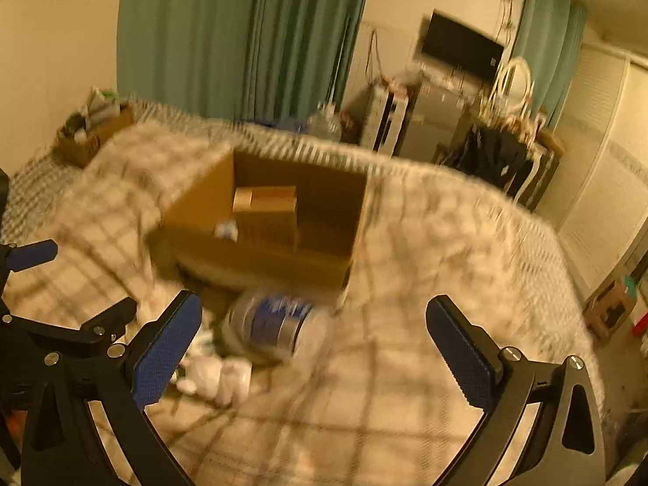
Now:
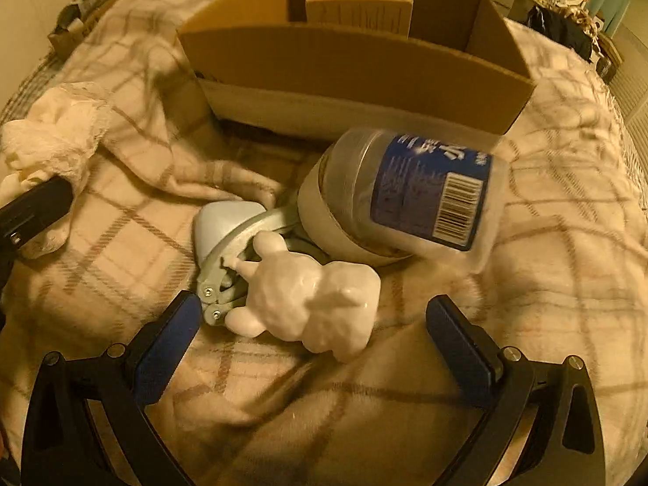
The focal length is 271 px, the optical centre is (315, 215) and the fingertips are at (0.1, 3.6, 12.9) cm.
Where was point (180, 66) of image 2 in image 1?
[160, 227]
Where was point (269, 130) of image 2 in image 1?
[211, 281]
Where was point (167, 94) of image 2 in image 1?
[152, 247]
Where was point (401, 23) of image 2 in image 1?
[288, 223]
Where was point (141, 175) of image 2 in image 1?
[137, 299]
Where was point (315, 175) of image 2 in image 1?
[228, 314]
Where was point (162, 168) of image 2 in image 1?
[148, 298]
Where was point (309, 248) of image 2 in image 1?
[223, 349]
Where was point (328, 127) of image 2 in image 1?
[240, 285]
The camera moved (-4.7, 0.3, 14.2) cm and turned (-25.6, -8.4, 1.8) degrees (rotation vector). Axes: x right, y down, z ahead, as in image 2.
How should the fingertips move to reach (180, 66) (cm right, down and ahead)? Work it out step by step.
Same point in image 1: (160, 227)
Lens distortion: too large to triangulate
Depth by eye ≈ 19.5 cm
Right of the camera ≈ -12.1 cm
Down from the camera ≈ -13.4 cm
Offset = (right, down, depth) − fingertips = (-12.1, -13.4, 19.5) − (0.1, 3.6, 12.9) = (-12.2, -17.0, 6.6) cm
Between the fingers? no
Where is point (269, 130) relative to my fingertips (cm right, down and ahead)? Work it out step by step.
Same point in image 1: (211, 281)
Lens distortion: too large to triangulate
Depth by eye ≈ 20.3 cm
Right of the camera ≈ -3.6 cm
Down from the camera ≈ -6.7 cm
Offset = (right, down, depth) − fingertips = (-3.6, -6.7, 20.3) − (0.1, 3.6, 12.9) = (-3.7, -10.3, 7.4) cm
Between the fingers? no
